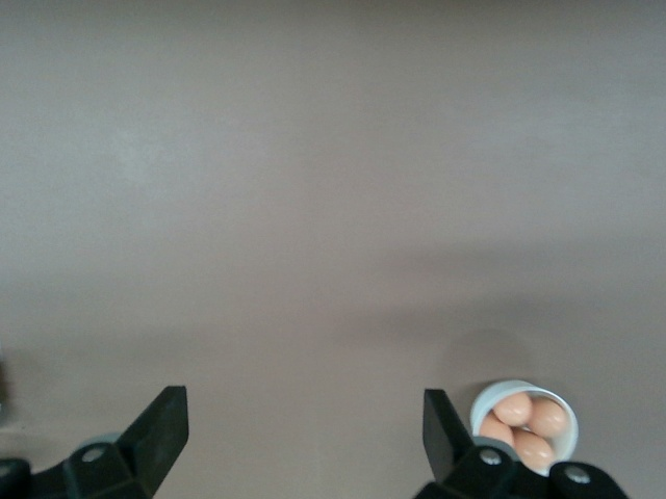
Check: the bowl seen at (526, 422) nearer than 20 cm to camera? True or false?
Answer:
False
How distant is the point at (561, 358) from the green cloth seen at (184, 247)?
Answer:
I don't see any green cloth in this image.
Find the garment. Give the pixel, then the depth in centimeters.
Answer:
I can't spot any garment.
